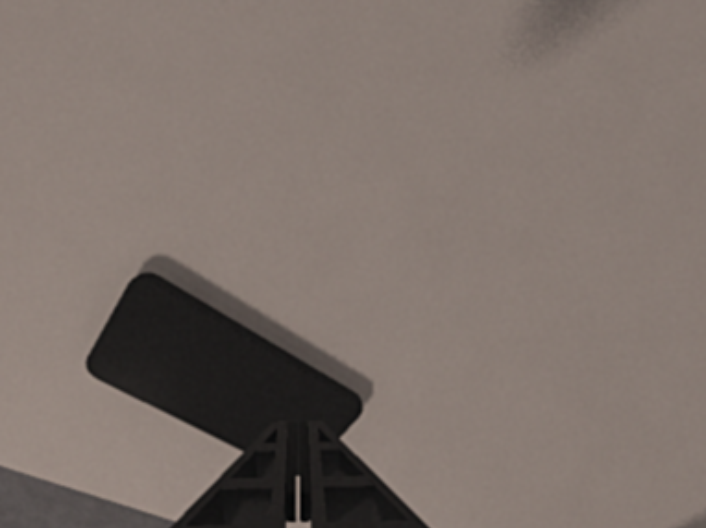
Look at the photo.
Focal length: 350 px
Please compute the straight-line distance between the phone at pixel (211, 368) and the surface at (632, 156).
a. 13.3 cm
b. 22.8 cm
b
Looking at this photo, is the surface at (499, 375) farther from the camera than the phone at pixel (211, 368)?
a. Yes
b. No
a
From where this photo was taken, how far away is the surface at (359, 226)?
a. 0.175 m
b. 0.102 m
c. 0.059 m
a
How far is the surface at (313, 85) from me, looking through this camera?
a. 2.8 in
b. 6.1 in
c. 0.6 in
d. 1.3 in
b
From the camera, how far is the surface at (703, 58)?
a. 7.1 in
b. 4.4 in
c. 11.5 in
a
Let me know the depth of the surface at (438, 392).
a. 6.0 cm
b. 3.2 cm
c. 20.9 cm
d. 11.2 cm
c
